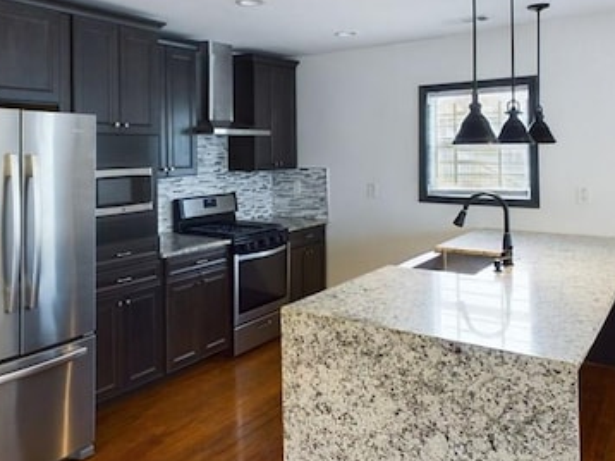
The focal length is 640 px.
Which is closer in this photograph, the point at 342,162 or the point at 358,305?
the point at 358,305

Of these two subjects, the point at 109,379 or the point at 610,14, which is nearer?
the point at 109,379

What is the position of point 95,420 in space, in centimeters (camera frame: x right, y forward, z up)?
(-112, 321, -100)

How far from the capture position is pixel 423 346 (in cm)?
219

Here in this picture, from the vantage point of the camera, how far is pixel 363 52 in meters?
5.39

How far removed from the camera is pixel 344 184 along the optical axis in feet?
18.2

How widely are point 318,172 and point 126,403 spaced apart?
2.78m

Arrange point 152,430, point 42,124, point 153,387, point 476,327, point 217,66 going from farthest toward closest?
point 217,66
point 153,387
point 152,430
point 42,124
point 476,327

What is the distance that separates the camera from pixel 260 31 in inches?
177

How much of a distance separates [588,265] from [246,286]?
2239 millimetres

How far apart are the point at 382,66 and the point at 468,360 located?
3648 millimetres

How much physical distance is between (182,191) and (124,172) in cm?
122

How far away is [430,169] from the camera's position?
16.9 ft

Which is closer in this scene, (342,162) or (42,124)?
(42,124)

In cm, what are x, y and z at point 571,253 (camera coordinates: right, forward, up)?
(146, 381, -13)

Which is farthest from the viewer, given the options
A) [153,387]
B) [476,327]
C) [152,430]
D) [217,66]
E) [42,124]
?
[217,66]

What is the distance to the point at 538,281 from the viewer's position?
9.98 ft

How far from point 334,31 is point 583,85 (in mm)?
1686

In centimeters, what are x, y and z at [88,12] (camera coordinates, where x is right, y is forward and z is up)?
(-119, 336, 118)

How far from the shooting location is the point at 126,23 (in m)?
3.64

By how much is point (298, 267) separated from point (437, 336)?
126 inches

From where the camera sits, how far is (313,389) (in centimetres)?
246

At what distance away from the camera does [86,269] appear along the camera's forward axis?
297 centimetres
